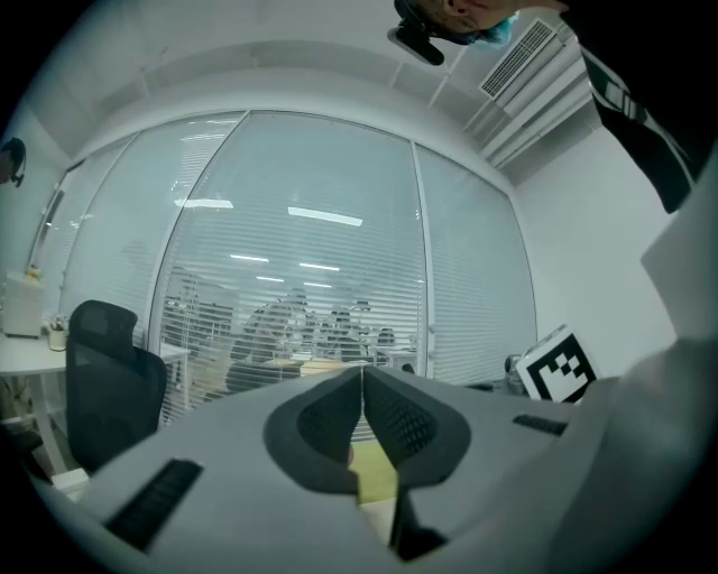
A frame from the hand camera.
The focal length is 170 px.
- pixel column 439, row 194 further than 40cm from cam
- yes
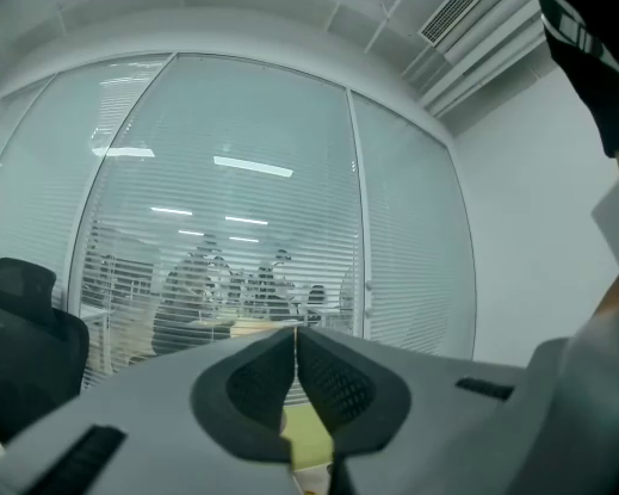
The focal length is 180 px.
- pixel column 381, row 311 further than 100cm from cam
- no
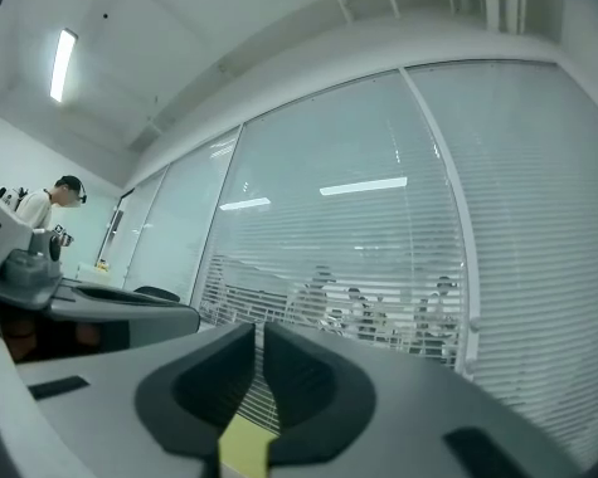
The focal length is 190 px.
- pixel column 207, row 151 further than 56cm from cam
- yes
